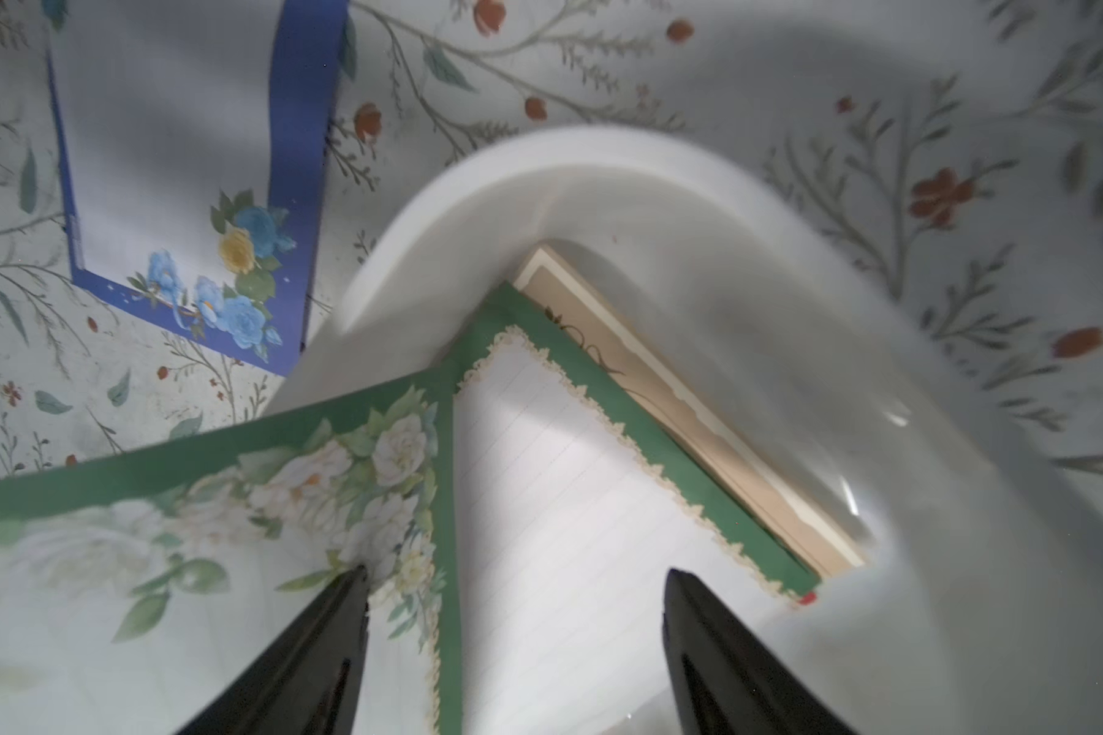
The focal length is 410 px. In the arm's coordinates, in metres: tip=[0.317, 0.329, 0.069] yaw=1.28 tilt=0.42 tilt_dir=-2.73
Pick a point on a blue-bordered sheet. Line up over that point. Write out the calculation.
Blue-bordered sheet: pixel (171, 160)
Spot straight below the gripper: (562, 498)
Error right in the image ≈ -0.168 m
Error up in the image ≈ 0.116 m
Image right, in the arm's axes = (cos(yaw), sin(yaw)) = (cos(1.28), sin(1.28)) = (0.287, 0.958)
Image up, in the arm's axes = (-sin(yaw), cos(yaw)) = (-0.958, 0.287)
Move = error right * image right + error up * image up = -0.168 * (0.287, 0.958) + 0.116 * (-0.958, 0.287) = (-0.159, -0.128) m
New position = tip + move = (0.317, 0.329) + (-0.159, -0.128) = (0.158, 0.201) m
Length of the move = sqrt((-0.159)^2 + (-0.128)^2) = 0.204 m
Lined up before the move (within 0.02 m)? 0.204 >= 0.02, so no
